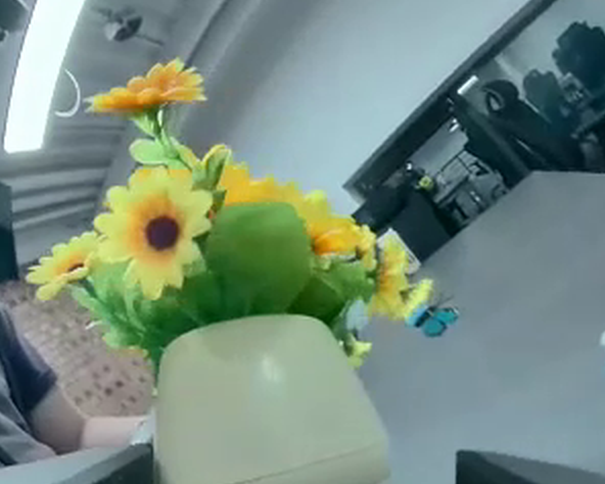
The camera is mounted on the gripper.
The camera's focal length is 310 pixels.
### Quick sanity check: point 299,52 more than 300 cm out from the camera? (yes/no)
no

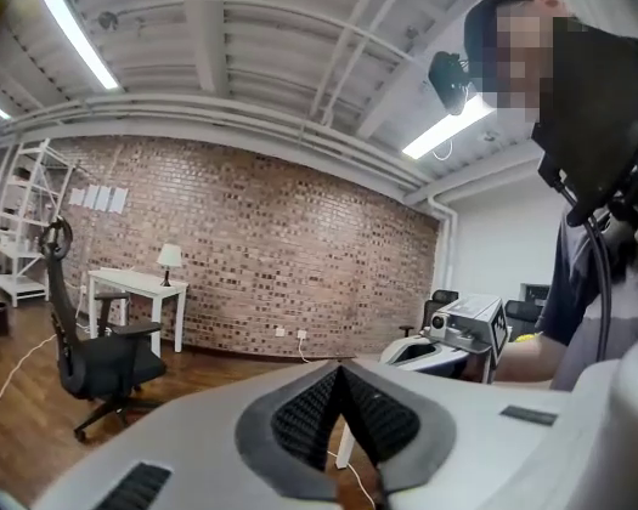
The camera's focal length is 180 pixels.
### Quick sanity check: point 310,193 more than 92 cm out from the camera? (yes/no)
yes

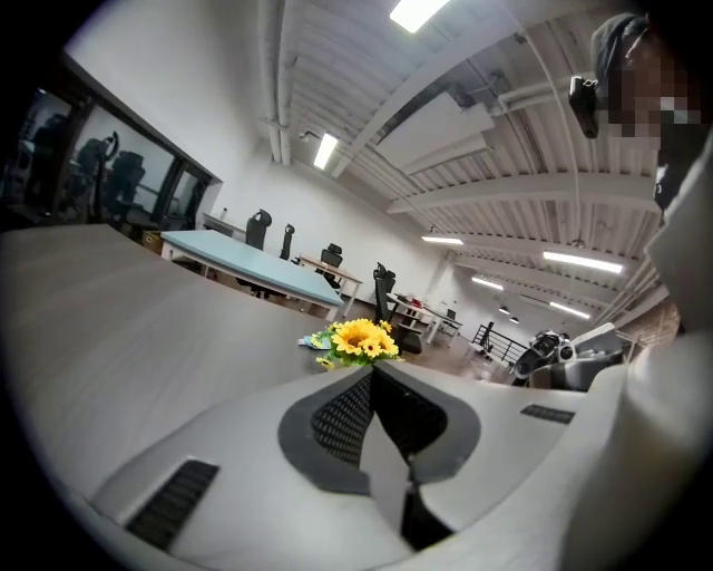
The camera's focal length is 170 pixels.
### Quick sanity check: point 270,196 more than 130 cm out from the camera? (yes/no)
yes

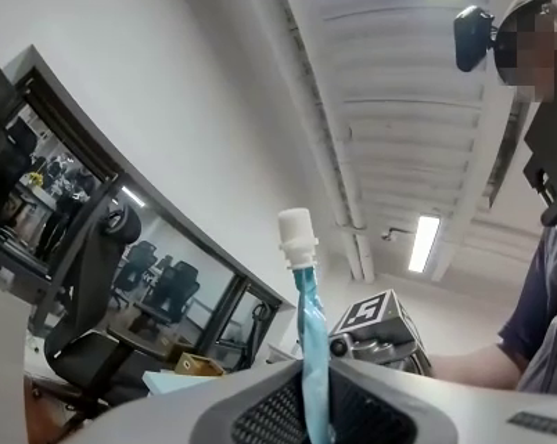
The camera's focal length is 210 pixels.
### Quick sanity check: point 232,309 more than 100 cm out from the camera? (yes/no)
yes

